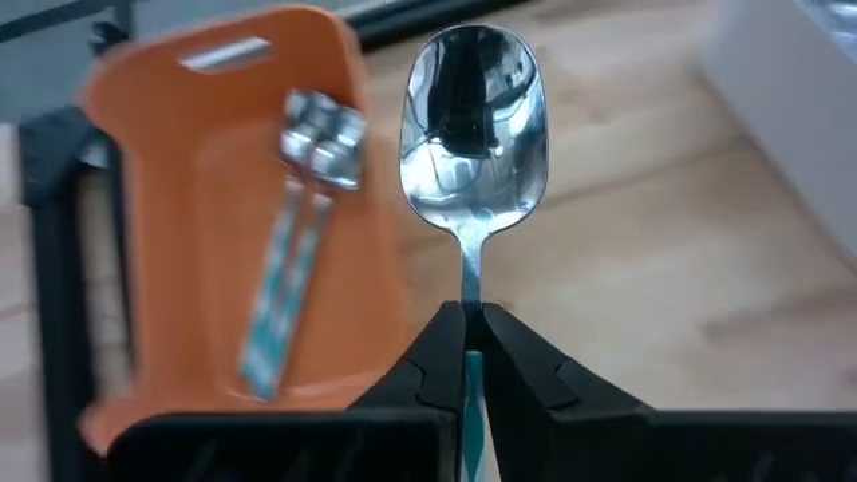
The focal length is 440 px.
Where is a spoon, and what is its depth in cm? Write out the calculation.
Pixel: (474, 122)
Opposite edges: (401, 168), (547, 168)
Span in pixels = 547 - 401 = 146 px
Real span ~ 3.6 cm
Distance = focal length * real span / span in pixels = 440 * 3.6 / 146 = 10.8 cm
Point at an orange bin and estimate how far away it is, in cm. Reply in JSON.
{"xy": [192, 118], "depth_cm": 27.0}
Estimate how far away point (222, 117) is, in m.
0.279
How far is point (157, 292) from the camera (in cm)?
23.5
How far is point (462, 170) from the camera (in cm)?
10.7
